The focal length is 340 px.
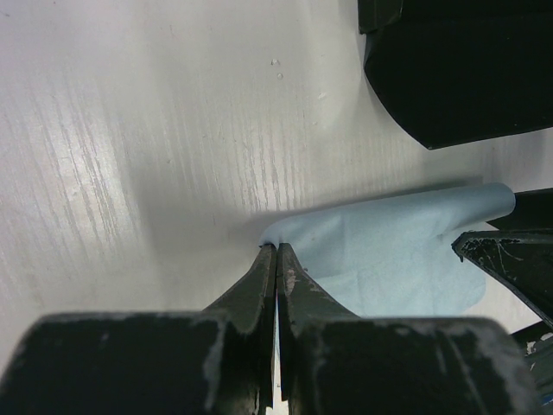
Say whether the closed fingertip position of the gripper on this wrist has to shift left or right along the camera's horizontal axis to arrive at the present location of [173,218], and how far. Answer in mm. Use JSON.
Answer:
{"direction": "left", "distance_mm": 42}

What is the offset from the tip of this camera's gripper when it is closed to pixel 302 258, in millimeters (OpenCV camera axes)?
(12, 5, 9)

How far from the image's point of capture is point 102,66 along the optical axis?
0.388 ft

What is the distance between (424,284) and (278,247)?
0.329 feet

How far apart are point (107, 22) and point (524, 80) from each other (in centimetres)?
18.1

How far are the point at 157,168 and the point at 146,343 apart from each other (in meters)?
0.110

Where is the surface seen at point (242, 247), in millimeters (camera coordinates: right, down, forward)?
(-18, 18, 152)

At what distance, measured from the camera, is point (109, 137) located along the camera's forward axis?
12.4 cm

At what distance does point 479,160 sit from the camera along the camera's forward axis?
0.188 metres

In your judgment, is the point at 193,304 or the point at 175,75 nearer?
the point at 175,75

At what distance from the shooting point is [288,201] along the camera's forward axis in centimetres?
15.5

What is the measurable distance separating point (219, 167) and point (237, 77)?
0.120 ft

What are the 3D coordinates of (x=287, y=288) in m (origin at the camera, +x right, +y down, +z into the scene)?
(0.001, 0.022, 0.092)

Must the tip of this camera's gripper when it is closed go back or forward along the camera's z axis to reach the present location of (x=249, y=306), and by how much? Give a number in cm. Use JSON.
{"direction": "back", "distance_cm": 6.9}

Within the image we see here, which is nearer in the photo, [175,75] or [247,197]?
[175,75]

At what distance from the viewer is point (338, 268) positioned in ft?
0.552

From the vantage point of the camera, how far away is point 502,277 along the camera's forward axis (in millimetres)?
156

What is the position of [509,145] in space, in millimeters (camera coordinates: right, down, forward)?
(132, -35, 194)

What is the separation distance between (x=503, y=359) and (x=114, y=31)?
139 mm

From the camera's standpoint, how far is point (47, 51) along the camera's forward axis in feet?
0.368

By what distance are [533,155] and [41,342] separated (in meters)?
0.248

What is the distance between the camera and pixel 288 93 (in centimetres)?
14.3

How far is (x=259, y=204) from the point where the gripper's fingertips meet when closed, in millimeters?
22

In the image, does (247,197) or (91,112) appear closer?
(91,112)

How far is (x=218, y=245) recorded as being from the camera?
148mm
